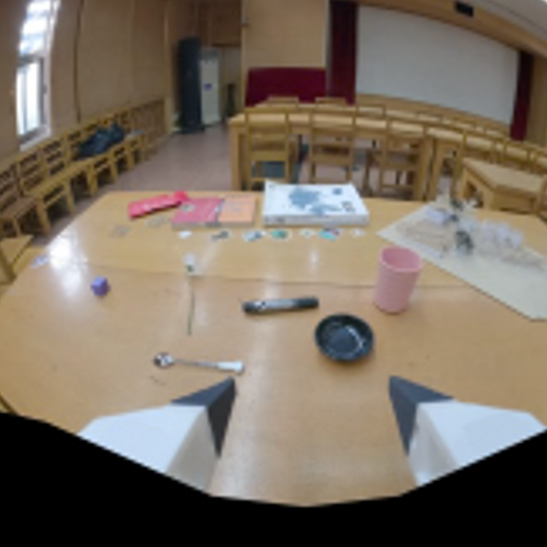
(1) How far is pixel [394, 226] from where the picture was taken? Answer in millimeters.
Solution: 762 mm
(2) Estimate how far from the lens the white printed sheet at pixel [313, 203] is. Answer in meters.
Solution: 0.804 m
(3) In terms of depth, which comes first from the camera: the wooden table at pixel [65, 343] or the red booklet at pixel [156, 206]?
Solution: the wooden table
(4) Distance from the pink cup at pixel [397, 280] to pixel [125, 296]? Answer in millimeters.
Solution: 524 mm
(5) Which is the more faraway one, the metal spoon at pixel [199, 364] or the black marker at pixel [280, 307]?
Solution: the black marker
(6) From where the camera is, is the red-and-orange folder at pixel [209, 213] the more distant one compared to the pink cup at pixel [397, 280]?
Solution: yes
